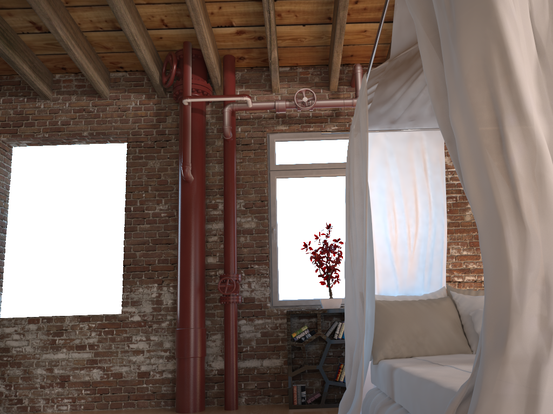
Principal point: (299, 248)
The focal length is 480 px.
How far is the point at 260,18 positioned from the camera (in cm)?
421

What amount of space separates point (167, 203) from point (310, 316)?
70.8 inches

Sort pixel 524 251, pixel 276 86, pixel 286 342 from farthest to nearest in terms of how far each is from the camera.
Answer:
pixel 276 86, pixel 286 342, pixel 524 251

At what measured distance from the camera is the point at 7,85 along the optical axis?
4.92 meters

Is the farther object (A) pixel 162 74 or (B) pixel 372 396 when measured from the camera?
(A) pixel 162 74

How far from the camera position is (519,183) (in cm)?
110

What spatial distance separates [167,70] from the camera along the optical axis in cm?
493

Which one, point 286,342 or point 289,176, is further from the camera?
point 289,176

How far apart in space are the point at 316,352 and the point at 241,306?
83 cm

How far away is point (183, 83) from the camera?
14.5 feet

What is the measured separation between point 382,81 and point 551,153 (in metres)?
1.95

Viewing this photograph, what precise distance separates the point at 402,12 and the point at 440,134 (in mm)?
1102

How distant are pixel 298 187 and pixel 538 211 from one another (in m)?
3.84

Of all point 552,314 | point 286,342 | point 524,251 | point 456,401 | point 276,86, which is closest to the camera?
point 552,314

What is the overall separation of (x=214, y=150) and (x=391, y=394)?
10.6 ft

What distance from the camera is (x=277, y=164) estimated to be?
4865 millimetres

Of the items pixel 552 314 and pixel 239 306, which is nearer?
pixel 552 314

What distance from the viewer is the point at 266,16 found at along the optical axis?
3807mm

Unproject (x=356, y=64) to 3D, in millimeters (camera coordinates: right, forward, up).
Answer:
(528, 4565, 1764)

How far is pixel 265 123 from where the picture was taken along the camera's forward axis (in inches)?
191

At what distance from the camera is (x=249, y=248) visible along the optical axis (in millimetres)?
4641

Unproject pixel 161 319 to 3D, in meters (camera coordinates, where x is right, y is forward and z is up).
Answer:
(-1.31, 4.53, -0.68)

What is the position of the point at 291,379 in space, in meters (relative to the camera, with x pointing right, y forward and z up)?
(-0.07, 4.14, -1.15)
